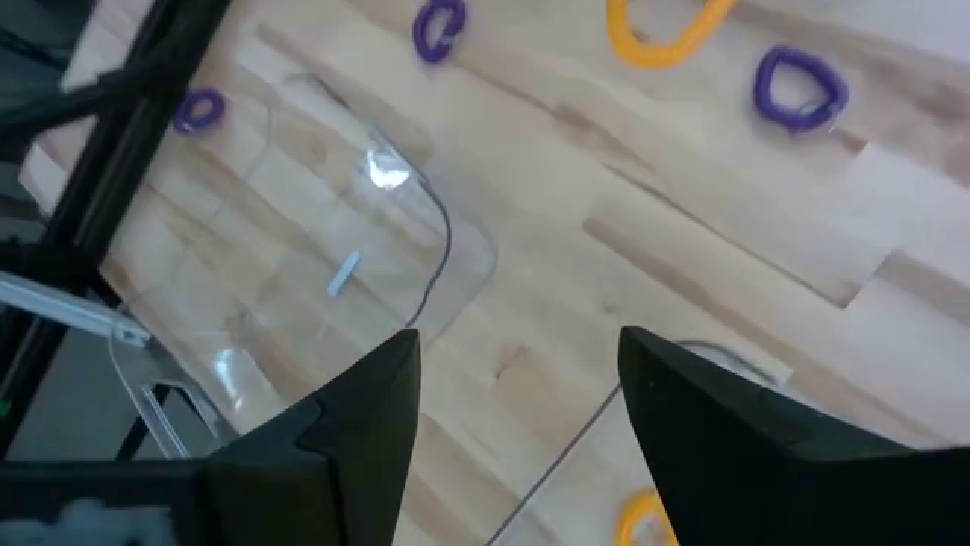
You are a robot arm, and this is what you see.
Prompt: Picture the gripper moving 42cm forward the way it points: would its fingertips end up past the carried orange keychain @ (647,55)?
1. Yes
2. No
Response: 1

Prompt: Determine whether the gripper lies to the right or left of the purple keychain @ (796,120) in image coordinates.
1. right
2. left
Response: 2

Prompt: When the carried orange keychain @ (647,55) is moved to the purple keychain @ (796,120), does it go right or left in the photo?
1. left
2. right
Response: 2

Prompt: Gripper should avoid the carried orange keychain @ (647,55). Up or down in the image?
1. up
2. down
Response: 2

